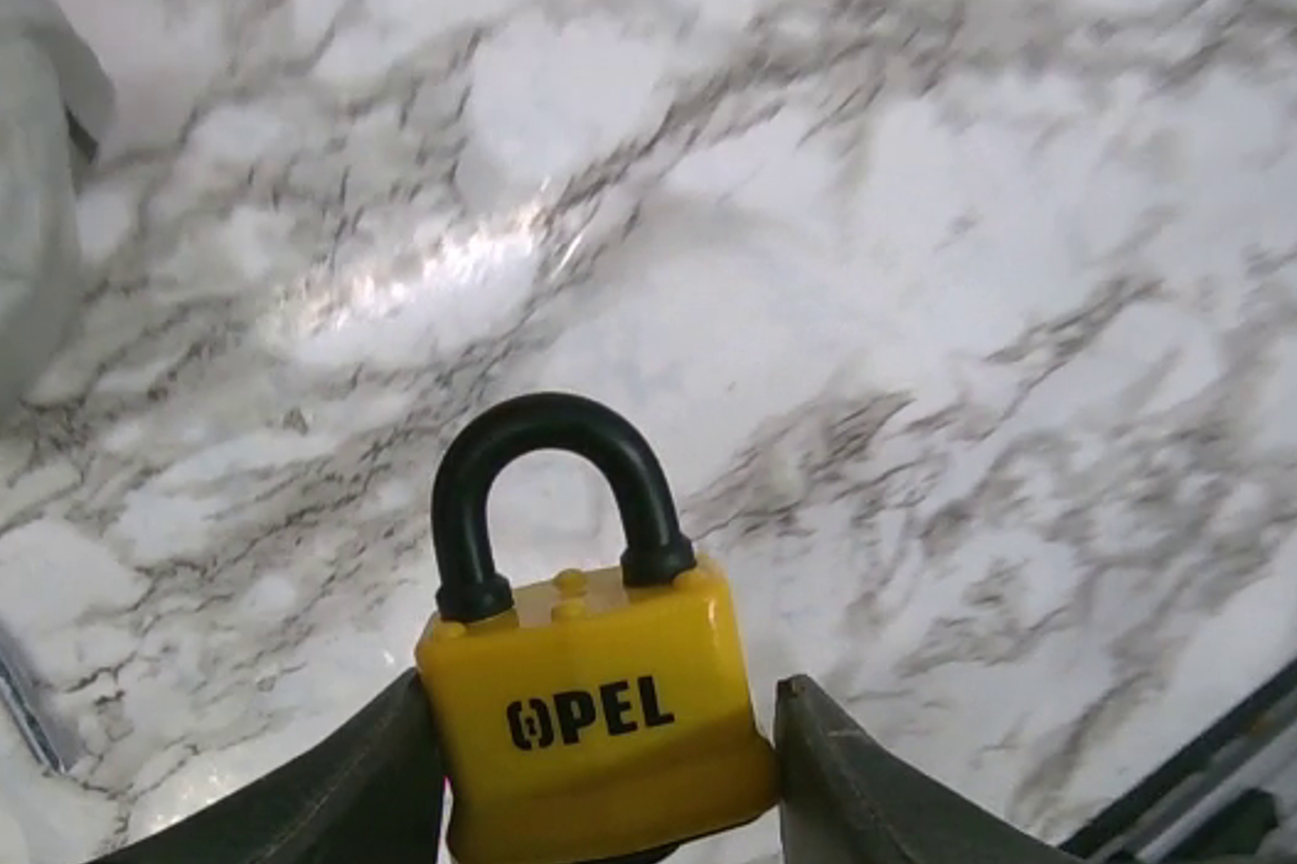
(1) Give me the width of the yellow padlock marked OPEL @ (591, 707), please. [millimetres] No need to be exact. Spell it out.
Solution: forty-two millimetres
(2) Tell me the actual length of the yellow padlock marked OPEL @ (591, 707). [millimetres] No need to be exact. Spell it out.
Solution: sixty-three millimetres
